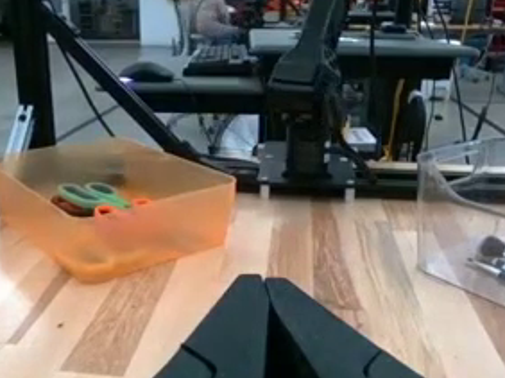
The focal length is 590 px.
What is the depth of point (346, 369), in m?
0.07
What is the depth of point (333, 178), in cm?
73.4
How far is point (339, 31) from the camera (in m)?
0.73
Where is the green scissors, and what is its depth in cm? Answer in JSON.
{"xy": [92, 196], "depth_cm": 67.4}
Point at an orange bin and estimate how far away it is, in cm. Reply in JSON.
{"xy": [104, 246], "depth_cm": 51.2}
